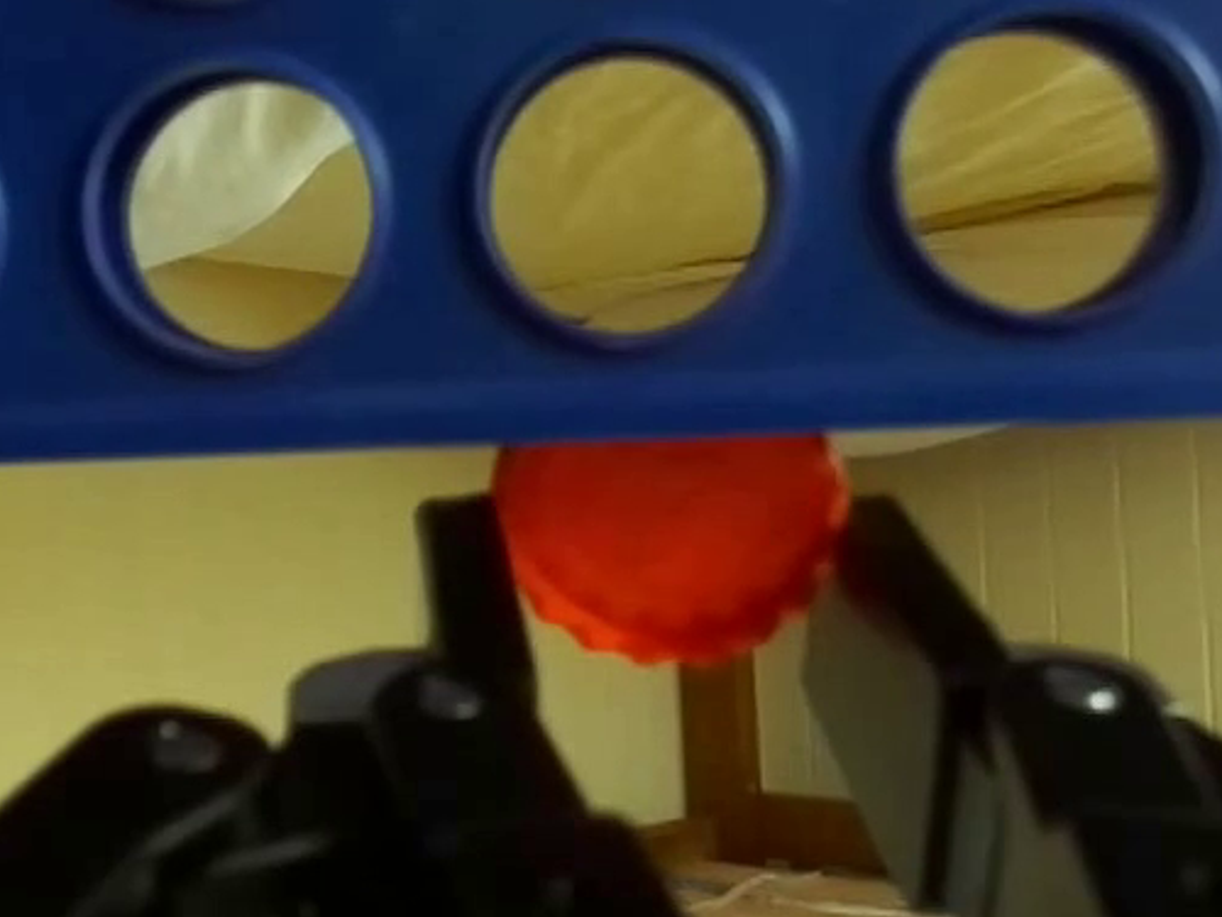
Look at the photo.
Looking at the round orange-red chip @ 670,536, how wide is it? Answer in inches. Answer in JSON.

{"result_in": 0.7}

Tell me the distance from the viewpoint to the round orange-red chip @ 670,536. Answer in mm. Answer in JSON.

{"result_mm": 157}

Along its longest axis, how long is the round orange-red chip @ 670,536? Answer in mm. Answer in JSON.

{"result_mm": 28}

